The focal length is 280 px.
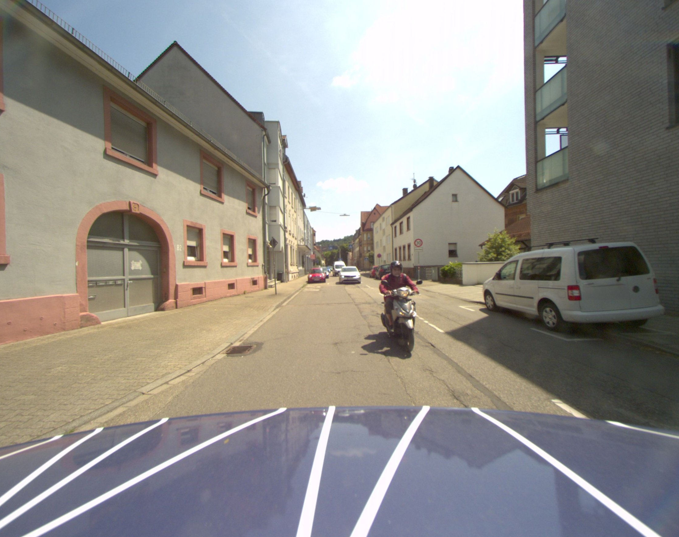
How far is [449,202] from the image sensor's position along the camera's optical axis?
28.6 m

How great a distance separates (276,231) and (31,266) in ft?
48.2

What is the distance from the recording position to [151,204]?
8.87 m

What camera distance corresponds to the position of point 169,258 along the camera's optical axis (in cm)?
958

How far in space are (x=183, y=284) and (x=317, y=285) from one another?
13.6m

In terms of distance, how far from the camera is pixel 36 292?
5782mm

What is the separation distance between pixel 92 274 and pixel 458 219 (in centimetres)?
2887

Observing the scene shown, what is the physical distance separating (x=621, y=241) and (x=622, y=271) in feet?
11.7

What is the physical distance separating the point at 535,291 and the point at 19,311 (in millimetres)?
11064

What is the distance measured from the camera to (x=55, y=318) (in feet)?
19.9

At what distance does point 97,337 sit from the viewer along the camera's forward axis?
6.40m

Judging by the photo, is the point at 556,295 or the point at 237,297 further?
the point at 237,297

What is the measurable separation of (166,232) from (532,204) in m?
14.0

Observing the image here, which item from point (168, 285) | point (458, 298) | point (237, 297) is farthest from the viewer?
point (237, 297)

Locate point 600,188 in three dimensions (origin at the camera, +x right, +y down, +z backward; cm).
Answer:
(779, -238, -854)

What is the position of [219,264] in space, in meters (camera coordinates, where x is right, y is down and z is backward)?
(-5.55, -0.16, -12.62)

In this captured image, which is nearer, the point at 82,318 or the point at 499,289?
the point at 82,318

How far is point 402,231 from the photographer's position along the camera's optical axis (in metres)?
33.7

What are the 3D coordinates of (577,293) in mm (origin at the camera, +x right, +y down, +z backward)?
(4646, 493, -5569)

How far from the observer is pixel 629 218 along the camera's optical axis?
7.75 m

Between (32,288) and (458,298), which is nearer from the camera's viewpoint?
(32,288)

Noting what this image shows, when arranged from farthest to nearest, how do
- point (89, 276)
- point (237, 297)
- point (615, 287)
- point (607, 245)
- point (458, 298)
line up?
point (237, 297)
point (458, 298)
point (607, 245)
point (89, 276)
point (615, 287)

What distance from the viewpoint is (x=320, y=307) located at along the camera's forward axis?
11.3 metres
